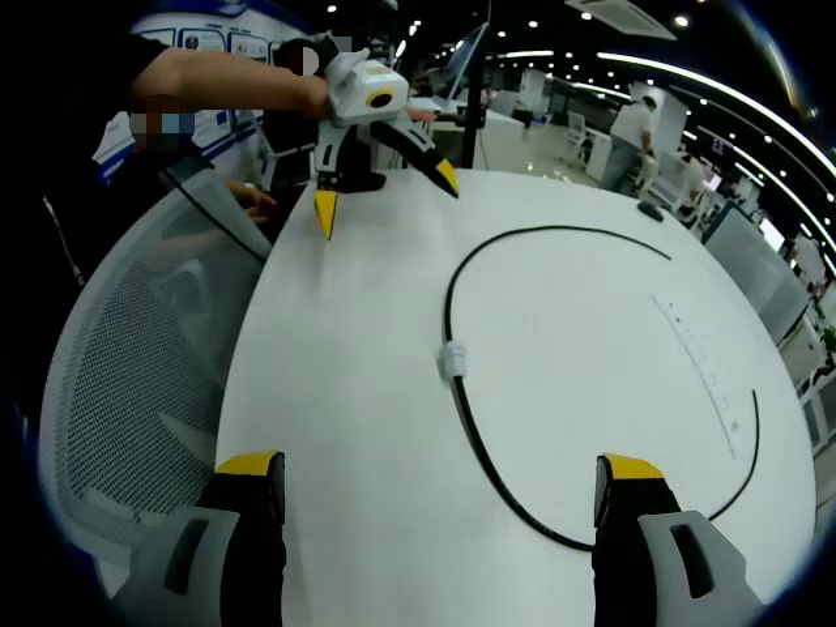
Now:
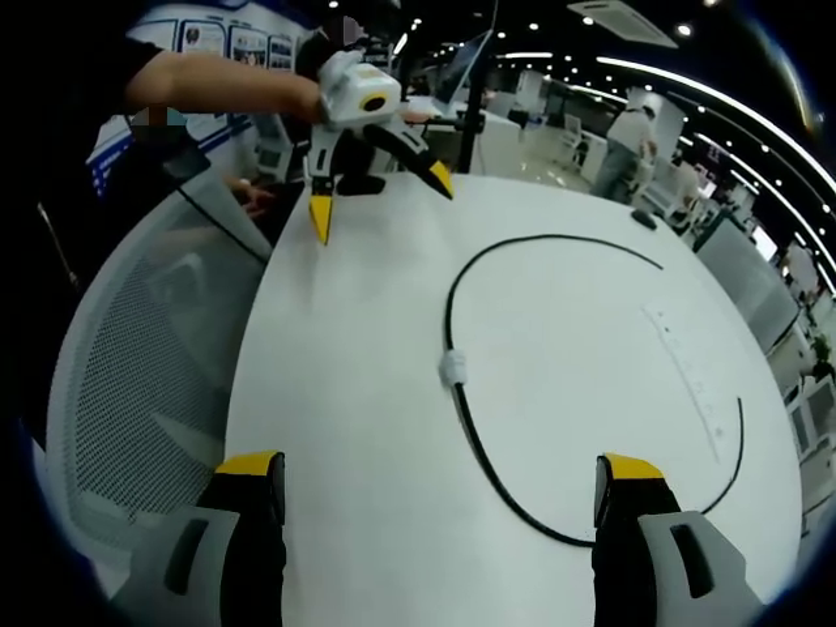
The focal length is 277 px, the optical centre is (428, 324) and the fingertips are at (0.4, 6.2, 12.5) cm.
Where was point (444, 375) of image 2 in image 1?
[442, 367]
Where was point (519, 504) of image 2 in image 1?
[521, 505]
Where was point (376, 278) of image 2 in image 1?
[379, 272]
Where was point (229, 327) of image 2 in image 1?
[229, 326]
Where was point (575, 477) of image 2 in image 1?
[580, 475]
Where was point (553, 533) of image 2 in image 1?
[554, 535]
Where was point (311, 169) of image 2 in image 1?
[317, 164]
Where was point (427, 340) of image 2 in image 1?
[427, 332]
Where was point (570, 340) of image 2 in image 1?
[576, 330]
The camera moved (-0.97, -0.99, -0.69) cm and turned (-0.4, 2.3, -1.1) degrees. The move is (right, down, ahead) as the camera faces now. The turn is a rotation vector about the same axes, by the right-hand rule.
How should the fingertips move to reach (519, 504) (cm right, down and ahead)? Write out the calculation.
Match in image 1: (521, 505)
Lens distortion: too large to triangulate
Depth by eye: about 18.0 cm
Right of the camera: about 7.3 cm
Down from the camera: about 14.5 cm
Offset = (right, down, depth) - fingertips = (7.3, 14.5, 18.0) - (0.4, 6.2, 12.5) = (6.9, 8.3, 5.5) cm
Between the fingers? no
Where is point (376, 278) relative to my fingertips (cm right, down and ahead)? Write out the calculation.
Match in image 1: (379, 272)
Lens distortion: small
Without the rotation = (379, 272) rotated by (0.4, -2.3, 1.1) degrees = (368, 269)
Disparity in y = 269 - 278 = -9 px, too small to triangulate
Depth by eye: about 32.8 cm
Right of the camera: about -6.2 cm
Down from the camera: about -5.6 cm
Offset = (right, down, depth) - fingertips = (-6.2, -5.6, 32.8) - (0.4, 6.2, 12.5) = (-6.6, -11.8, 20.3) cm
Between the fingers? no
